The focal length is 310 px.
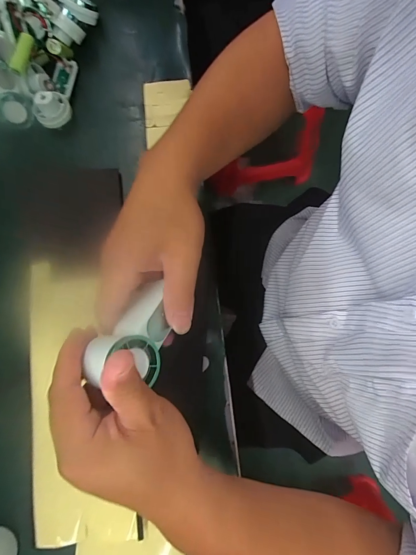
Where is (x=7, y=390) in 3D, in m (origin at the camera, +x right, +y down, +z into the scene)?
(-0.229, 0.129, 0.352)

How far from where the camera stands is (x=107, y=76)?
0.394 metres

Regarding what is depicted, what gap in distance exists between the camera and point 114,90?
0.386 metres

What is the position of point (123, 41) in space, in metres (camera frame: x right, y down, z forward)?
(-0.109, -0.306, 0.399)

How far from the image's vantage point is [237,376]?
484mm

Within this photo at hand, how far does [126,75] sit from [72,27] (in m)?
0.070

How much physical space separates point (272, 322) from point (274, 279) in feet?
0.189

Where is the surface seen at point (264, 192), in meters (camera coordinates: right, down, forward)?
(0.197, -0.299, 1.083)

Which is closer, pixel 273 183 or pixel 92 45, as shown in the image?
pixel 92 45

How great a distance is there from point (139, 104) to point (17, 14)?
14.9cm

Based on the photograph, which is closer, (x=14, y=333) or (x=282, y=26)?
(x=282, y=26)

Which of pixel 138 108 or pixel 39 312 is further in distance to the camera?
pixel 138 108

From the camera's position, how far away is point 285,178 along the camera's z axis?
103.4 cm

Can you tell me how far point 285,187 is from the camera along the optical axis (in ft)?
3.489

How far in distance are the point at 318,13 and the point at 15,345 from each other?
0.456m

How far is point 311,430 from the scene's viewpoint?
1.378ft

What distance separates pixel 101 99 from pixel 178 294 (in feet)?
0.988

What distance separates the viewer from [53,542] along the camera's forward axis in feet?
0.941

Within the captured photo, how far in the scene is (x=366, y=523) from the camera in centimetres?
24.0

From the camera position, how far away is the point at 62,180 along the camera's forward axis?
1.207 feet

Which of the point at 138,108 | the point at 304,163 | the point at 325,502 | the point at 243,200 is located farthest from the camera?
the point at 243,200

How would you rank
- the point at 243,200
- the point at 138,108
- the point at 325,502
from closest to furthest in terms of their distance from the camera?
the point at 325,502 → the point at 138,108 → the point at 243,200

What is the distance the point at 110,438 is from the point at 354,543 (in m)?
0.199
